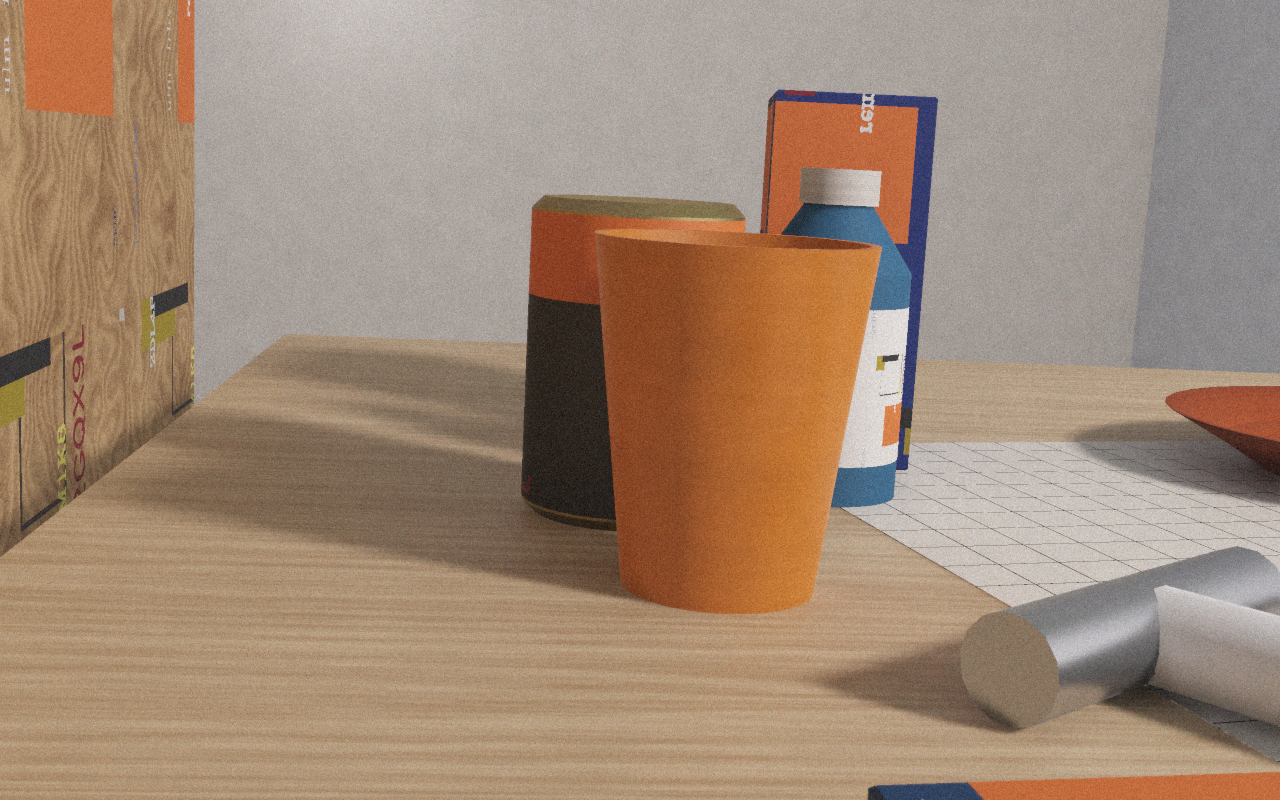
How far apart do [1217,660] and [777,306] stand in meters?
0.138

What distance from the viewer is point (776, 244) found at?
0.460 m

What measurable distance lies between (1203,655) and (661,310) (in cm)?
15.9

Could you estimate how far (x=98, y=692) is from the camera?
33.2 cm

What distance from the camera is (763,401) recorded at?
0.397 metres

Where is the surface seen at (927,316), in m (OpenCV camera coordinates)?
(0.783, -0.227, 4.027)

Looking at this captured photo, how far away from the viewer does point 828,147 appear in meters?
0.601

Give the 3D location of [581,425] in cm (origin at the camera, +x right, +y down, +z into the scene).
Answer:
(-1.9, 0.8, 49.1)

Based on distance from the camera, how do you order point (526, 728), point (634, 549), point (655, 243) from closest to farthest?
point (526, 728) < point (655, 243) < point (634, 549)

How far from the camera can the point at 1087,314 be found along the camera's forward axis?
4207 mm

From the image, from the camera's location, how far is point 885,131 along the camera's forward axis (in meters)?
0.599

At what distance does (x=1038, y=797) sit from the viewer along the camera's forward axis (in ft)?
0.750

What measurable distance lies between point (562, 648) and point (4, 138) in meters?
0.364

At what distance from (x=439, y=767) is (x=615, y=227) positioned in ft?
0.729

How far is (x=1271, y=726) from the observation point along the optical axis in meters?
0.347

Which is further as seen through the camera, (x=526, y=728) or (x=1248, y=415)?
(x=1248, y=415)

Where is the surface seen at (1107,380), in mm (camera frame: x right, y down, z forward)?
(296, -12, 937)

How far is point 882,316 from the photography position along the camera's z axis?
54.0cm

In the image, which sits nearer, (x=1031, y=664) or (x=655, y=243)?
(x=1031, y=664)

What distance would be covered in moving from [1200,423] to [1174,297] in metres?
3.702

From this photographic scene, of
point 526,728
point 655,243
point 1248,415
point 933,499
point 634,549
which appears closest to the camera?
point 526,728

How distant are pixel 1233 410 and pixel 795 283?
420 millimetres

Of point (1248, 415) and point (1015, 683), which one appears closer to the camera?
point (1015, 683)
